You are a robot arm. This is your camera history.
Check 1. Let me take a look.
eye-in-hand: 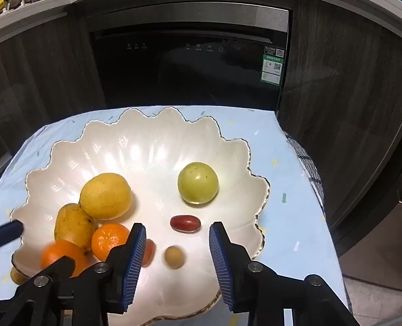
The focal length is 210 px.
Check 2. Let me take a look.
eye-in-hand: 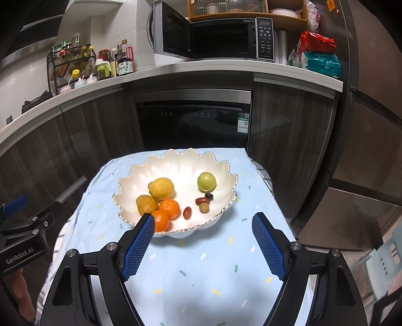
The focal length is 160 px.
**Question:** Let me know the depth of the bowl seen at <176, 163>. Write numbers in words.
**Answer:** Forty-five centimetres

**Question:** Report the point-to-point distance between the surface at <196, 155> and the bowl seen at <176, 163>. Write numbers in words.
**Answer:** Seven centimetres

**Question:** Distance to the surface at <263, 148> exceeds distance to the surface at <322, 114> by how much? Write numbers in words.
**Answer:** Nineteen centimetres

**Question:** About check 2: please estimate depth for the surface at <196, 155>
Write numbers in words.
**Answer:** Forty-four centimetres

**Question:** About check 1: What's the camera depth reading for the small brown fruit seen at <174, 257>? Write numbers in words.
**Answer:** Nineteen centimetres

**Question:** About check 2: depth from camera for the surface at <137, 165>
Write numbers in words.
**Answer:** Forty centimetres

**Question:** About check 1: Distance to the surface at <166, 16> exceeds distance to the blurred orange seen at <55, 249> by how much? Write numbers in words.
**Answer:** Twenty-seven centimetres

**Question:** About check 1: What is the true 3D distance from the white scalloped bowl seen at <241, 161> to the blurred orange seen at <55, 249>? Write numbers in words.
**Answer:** Twenty-one centimetres

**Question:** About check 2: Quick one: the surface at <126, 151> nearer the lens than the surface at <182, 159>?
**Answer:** No

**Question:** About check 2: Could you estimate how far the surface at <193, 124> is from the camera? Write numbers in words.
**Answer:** Sixty-seven centimetres

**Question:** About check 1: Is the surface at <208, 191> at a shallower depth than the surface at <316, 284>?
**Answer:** No

